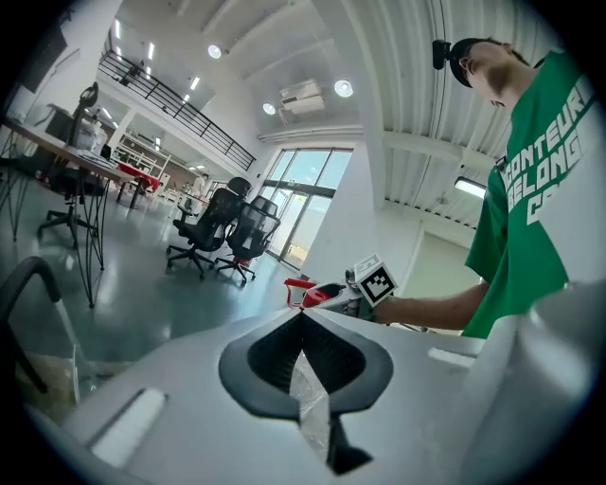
Check whether the distance from the camera to the spot at pixel column 277, row 152 is below 1000 cm. yes
Estimate the camera's range to the spot at pixel column 329, row 251. Give it in cm. 351 cm
How much distance lies between the spot at pixel column 277, row 152 and the spot at pixel column 255, row 271, point to point in cm? 542 cm
Give me the depth of the spot at pixel column 198, row 125. Give it in cm. 368 cm
Which sits in front relative to the camera, the spot at pixel column 197, row 162 or the spot at pixel column 331, row 285? the spot at pixel column 331, row 285
Quick one: depth of the spot at pixel column 418, row 188 in cm? 208 cm
What's the depth to the spot at pixel column 255, row 271 in cm? 253 cm
What is the direct line distance between the spot at pixel column 329, row 251 and the spot at pixel column 198, row 125 in cm? 630 cm
